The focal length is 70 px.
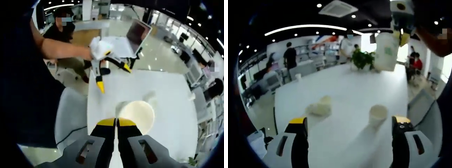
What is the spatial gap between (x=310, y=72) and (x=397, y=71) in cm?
138.8

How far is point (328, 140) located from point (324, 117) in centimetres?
13.1

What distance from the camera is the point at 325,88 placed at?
615 mm

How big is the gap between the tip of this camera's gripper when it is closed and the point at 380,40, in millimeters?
178

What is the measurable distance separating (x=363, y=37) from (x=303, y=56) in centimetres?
484.3

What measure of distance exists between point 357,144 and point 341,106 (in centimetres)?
23.4

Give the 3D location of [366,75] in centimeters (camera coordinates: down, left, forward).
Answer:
(-13.0, -23.0, 85.5)

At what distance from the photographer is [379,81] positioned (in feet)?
2.256

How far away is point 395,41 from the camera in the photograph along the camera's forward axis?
0.123m

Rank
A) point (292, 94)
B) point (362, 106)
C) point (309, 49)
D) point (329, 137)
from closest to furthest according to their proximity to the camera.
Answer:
point (329, 137) → point (362, 106) → point (292, 94) → point (309, 49)

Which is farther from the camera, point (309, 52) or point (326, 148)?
point (309, 52)

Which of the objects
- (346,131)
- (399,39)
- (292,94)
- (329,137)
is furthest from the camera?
(292,94)

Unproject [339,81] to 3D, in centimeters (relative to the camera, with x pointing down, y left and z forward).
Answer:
(-4.6, 7.5, 72.2)

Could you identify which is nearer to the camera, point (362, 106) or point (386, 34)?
point (386, 34)

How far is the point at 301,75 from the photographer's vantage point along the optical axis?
924 millimetres

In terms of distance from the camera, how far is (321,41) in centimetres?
454.3

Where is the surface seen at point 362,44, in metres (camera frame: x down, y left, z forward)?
(-3.436, -1.269, 5.423)

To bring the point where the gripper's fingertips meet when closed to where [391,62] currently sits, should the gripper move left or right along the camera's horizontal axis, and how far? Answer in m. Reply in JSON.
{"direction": "right", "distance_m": 0.099}

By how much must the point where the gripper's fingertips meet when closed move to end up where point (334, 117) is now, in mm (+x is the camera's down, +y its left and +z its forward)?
(103, 59, 221)

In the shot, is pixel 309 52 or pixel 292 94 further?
pixel 309 52

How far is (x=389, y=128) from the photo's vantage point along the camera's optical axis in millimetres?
254

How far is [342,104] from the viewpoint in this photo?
0.430 m

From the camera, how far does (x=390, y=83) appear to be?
0.641 meters

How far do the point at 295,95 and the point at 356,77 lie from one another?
62.3cm

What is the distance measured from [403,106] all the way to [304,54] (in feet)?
17.408

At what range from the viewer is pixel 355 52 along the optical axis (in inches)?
34.23

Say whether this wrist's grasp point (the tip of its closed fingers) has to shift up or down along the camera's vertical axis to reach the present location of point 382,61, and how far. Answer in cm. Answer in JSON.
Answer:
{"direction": "up", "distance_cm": 10.4}
